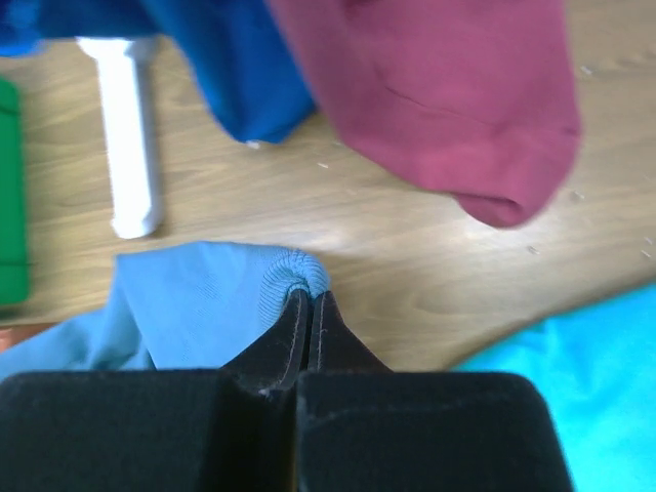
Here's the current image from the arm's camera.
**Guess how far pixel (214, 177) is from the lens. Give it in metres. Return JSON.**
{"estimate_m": 0.350}

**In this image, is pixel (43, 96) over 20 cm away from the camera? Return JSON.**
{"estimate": true}

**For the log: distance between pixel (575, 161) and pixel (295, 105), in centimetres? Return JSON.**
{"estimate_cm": 20.8}

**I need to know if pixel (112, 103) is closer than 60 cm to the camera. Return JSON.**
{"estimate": true}

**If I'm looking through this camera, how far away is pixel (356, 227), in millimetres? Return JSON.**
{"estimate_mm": 319}

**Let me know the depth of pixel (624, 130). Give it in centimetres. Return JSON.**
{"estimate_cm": 27.8}

